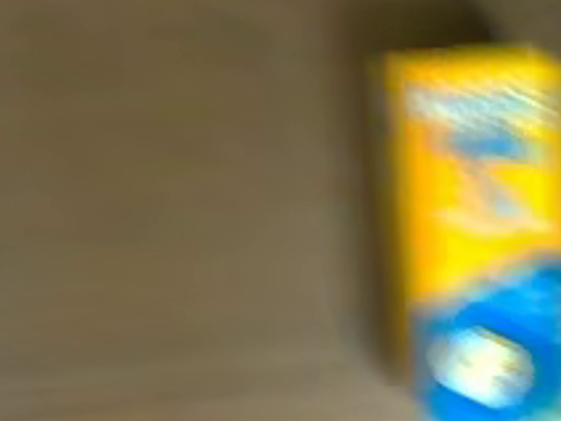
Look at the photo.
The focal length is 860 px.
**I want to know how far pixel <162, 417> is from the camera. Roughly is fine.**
0.36 meters.

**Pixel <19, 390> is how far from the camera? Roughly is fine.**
0.35 meters.

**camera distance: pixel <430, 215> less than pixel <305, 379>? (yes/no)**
Yes.

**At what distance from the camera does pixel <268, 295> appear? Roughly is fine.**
0.35 meters.

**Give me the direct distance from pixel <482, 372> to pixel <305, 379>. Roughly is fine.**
0.08 meters.

